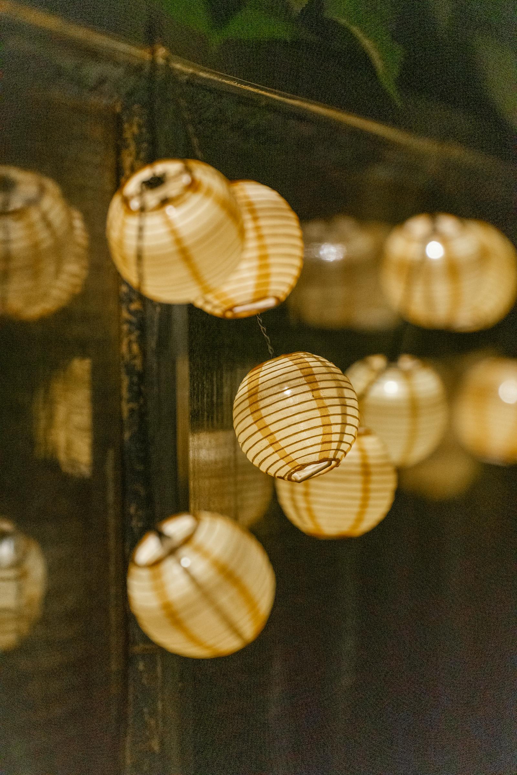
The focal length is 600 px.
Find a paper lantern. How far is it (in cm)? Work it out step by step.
Location: (200, 584)
Edge pixels: (139, 542), (262, 628)
Span in the image = √((262 - 139)² + (628 - 542)²) = 150 px
Real span ≈ 7.5 cm
Depth = focal length · real span / span in the image = 600 · 7.5 / 150 = 30.0 cm
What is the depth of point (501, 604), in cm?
38.8
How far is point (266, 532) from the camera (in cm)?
39.8
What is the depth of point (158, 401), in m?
0.389
